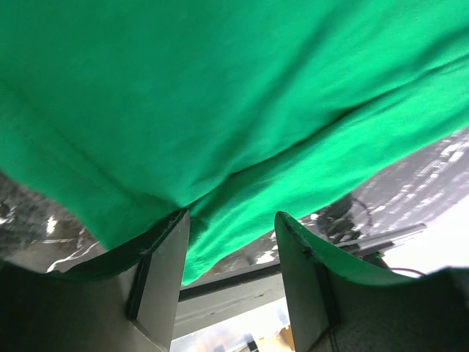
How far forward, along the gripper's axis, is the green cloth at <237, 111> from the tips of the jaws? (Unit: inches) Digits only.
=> 0.5
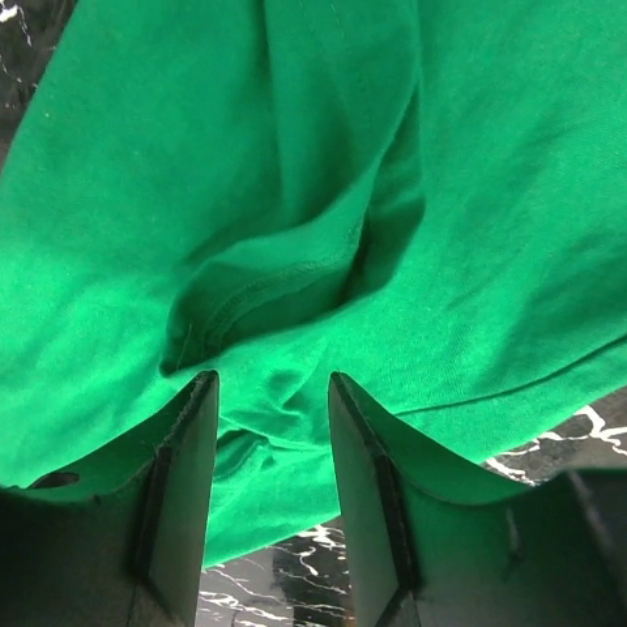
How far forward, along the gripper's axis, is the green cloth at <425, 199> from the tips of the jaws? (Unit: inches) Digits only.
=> 1.0
